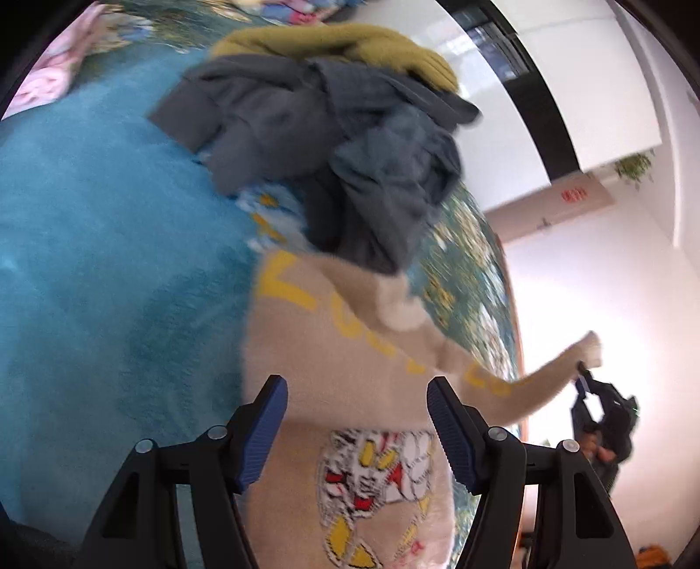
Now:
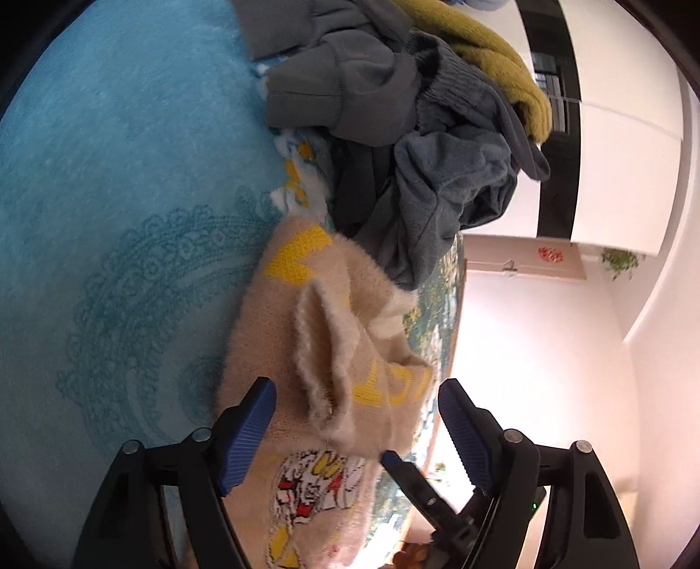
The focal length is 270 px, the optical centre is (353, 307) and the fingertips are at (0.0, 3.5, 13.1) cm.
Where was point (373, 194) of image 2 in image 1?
[335, 209]
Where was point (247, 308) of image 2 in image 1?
[249, 327]
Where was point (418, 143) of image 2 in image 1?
[342, 150]
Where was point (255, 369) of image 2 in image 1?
[266, 370]
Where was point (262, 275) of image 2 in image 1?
[254, 301]
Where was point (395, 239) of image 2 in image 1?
[366, 237]
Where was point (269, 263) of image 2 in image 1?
[256, 290]
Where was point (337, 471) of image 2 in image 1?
[393, 461]
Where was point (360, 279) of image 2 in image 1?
[341, 280]
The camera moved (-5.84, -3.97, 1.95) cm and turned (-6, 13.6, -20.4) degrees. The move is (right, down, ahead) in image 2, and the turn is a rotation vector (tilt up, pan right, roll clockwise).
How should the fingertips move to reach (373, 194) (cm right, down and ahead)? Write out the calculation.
Match in image 1: (335, 209)
Lens distortion: small
Without the rotation = (335, 209) rotated by (6, -13.6, 20.4) degrees = (312, 161)
Shift in x = 312 - 373 = -61 px
Pixels from centre = 312 - 353 = -41 px
Depth = (focal length · move right - pixels from centre · move ahead) / shift = (270 · (-5.84) - (-41) · 1.95) / (-61) = (-1576.8 - (-79.95)) / (-61) = -1496.85 / (-61) = 24.5 cm
Right of the camera ≈ 2.0 cm
Down from the camera ≈ -11.0 cm
Offset = (right, down, depth) - fingertips = (2.0, -11.0, 24.5) - (0.0, 3.5, 13.1) = (2.0, -14.5, 11.4) cm
Would the fingertips close on that exact spot? no
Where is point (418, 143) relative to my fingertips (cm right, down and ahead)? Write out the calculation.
Match in image 1: (342, 150)
Lens distortion: large, but it mostly cancels out here
Without the rotation = (342, 150) rotated by (6, -13.6, 20.4) degrees = (341, 102)
Shift in x = 341 - 418 = -77 px
Pixels from centre = 341 - 353 = -12 px
Depth = (focal length · move right - pixels from centre · move ahead) / shift = (270 · (-5.84) - (-12) · 1.95) / (-77) = (-1576.8 - (-23.4)) / (-77) = -1553.4 / (-77) = 20.2 cm
Right of the camera ≈ 5.9 cm
Down from the camera ≈ -14.5 cm
Offset = (right, down, depth) - fingertips = (5.9, -14.5, 20.2) - (0.0, 3.5, 13.1) = (5.9, -18.0, 7.1) cm
Would the fingertips close on that exact spot? no
